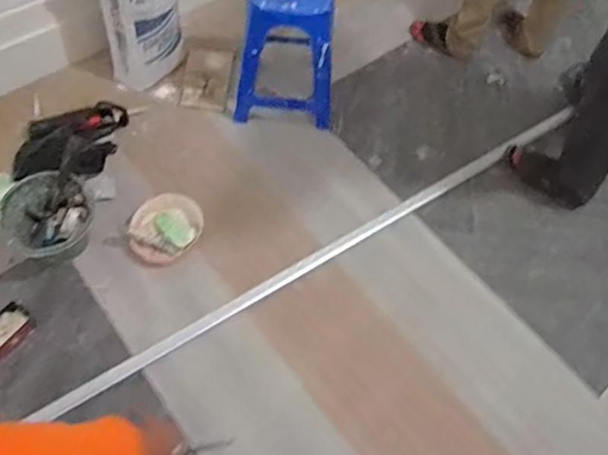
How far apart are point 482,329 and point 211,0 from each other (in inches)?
63.07

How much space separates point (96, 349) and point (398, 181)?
3.423ft

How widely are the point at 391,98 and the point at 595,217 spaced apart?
783 millimetres

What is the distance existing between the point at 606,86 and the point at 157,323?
1.355 m

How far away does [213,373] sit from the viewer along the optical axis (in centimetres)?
160.0

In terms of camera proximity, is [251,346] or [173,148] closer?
[251,346]

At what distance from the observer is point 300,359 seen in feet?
5.373

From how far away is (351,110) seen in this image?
203.8cm

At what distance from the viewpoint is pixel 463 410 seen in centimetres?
172.3

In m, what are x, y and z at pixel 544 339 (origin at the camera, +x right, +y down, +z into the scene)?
(0.694, 0.320, 1.724)

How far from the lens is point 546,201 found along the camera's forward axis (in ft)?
6.180

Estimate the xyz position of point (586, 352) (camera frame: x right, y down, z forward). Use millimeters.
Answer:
(794, 348, 1679)

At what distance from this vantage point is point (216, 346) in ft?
5.313

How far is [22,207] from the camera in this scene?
1.648 m

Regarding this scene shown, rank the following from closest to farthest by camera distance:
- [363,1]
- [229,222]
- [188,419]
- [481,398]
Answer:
[188,419]
[481,398]
[229,222]
[363,1]

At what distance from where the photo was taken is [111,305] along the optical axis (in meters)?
1.675

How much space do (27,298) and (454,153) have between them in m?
1.385

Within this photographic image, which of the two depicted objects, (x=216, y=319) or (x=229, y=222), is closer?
(x=216, y=319)

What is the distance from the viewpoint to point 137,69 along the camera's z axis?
197.7cm

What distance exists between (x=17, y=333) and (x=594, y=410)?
1.551 metres

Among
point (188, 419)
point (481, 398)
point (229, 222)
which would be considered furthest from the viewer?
point (229, 222)

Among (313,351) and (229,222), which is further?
(229,222)

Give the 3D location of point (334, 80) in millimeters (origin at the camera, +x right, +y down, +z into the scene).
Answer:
(112, -534, 2090)
